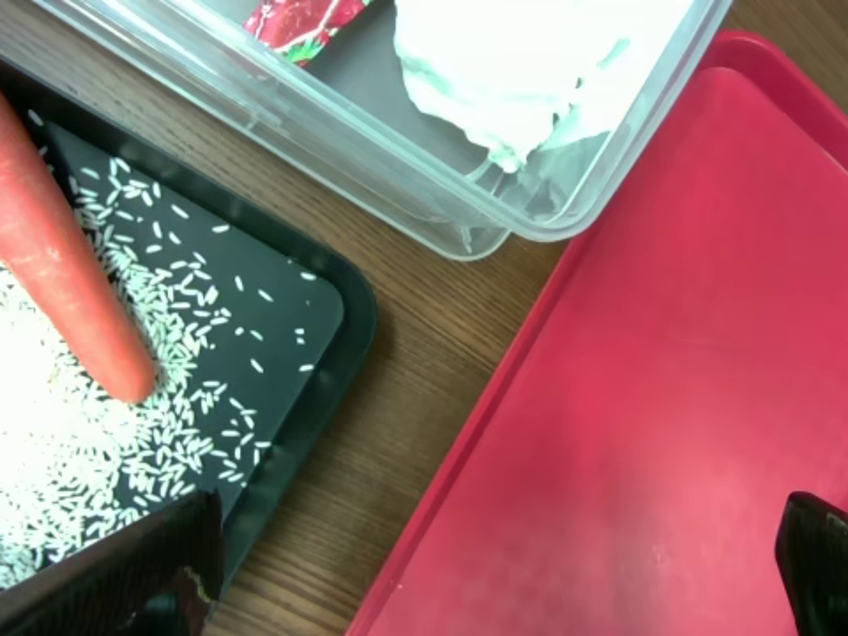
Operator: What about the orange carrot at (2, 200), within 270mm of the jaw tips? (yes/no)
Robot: Yes
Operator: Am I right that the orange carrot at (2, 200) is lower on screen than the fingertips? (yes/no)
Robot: No.
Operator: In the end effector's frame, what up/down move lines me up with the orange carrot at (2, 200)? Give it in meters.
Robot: Shift 0.025m up.
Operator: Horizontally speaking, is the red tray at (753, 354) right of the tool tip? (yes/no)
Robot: Yes
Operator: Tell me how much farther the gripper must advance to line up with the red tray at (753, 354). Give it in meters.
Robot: 0.215m along the approach axis.
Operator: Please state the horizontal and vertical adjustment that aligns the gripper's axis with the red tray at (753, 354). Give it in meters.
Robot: It's 0.143m right and 0.089m down.
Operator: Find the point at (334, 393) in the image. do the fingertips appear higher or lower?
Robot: In the image, the fingertips appear lower than the point at (334, 393).
